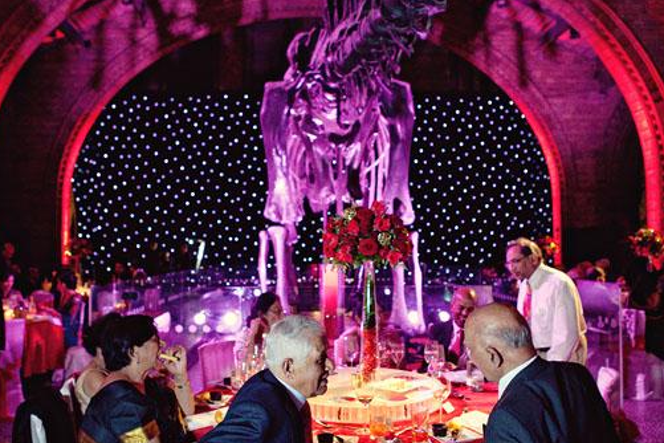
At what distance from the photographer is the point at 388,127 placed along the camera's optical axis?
21.8 feet

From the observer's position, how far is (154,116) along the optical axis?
15106 mm

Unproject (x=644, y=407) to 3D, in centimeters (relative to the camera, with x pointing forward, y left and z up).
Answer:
(645, -266, -158)

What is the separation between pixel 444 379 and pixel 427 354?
291 millimetres

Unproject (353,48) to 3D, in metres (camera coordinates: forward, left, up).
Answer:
(4.75, -0.13, 1.09)

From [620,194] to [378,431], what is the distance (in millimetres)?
12605

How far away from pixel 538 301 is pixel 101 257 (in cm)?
1242

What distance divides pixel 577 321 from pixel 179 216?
12094mm

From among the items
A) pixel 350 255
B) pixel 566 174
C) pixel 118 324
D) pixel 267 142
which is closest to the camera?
pixel 118 324

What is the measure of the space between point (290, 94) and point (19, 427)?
14.8ft

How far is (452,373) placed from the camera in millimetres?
4046

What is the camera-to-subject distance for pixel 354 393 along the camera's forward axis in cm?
334

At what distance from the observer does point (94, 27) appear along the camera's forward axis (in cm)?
1312

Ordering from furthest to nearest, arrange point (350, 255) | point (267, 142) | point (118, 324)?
point (267, 142) → point (350, 255) → point (118, 324)

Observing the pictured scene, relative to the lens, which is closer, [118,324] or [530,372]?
[530,372]

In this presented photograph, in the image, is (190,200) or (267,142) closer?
(267,142)

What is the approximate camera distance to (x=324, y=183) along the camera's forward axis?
6.89 metres

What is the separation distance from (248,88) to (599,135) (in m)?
7.00

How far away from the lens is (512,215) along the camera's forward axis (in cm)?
1603

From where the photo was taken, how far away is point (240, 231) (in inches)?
608

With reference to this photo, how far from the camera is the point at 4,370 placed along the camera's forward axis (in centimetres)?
623

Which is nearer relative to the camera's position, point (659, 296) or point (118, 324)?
point (118, 324)

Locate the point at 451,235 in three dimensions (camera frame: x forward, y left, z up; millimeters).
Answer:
(15993, -2530, -295)
